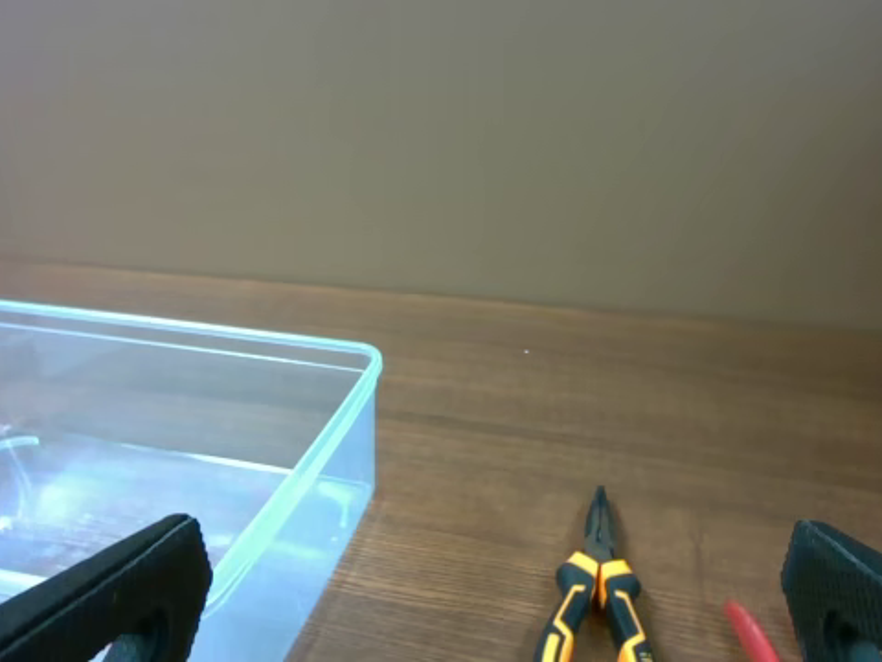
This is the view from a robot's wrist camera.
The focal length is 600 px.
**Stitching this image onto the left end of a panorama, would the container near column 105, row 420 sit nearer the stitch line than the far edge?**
no

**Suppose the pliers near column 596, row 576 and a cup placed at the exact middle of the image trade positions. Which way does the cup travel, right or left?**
right

